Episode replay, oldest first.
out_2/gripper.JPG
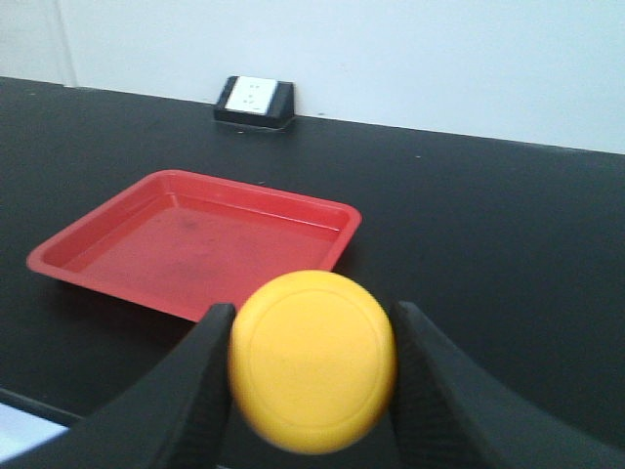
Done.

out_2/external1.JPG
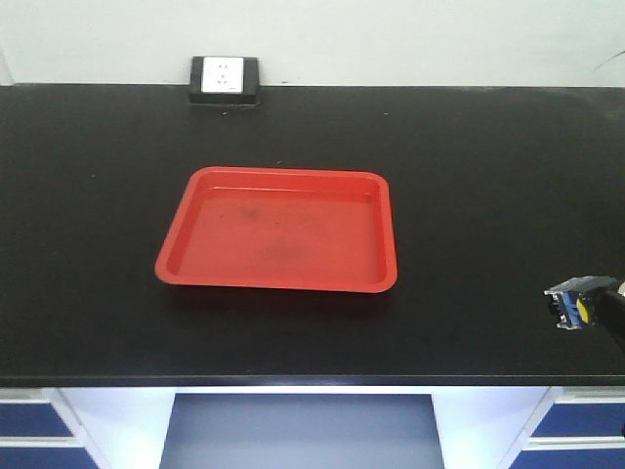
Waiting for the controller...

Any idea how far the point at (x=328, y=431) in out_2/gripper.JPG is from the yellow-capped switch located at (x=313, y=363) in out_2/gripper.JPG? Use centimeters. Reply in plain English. Somewhere around 1.3 cm.
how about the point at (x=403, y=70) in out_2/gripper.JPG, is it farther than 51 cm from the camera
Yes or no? yes
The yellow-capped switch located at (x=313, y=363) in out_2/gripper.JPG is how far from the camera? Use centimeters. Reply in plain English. Maybe 9.2 cm.
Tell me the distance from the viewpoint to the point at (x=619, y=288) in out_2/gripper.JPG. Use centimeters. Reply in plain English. It's 55.7 cm away.
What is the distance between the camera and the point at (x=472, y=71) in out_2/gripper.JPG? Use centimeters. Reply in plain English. Estimated at 87.7 cm.
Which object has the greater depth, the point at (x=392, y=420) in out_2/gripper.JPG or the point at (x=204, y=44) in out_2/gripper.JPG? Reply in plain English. The point at (x=204, y=44) in out_2/gripper.JPG.
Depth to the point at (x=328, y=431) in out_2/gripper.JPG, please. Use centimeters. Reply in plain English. About 9.2 cm from the camera.
